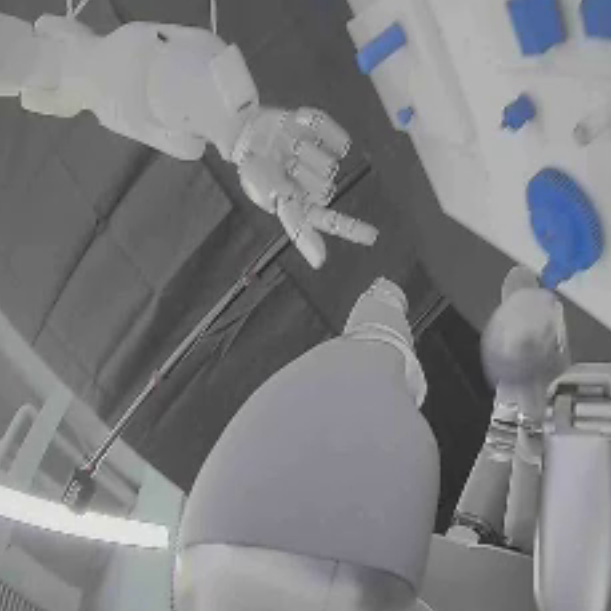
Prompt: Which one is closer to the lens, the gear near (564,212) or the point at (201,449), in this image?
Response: Between the gear near (564,212) and the point at (201,449), the one more in the foreground is the gear near (564,212).

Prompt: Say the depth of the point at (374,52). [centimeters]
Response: The z-distance from the camera to the point at (374,52) is 26.6 centimeters.

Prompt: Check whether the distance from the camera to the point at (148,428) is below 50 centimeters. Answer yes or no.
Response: no

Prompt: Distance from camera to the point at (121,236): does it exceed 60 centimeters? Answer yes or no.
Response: yes

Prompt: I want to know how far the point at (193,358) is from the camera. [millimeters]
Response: The point at (193,358) sits 1191 millimeters from the camera.

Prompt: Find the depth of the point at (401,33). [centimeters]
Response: Looking through the camera, the point at (401,33) is about 26.1 centimeters away.

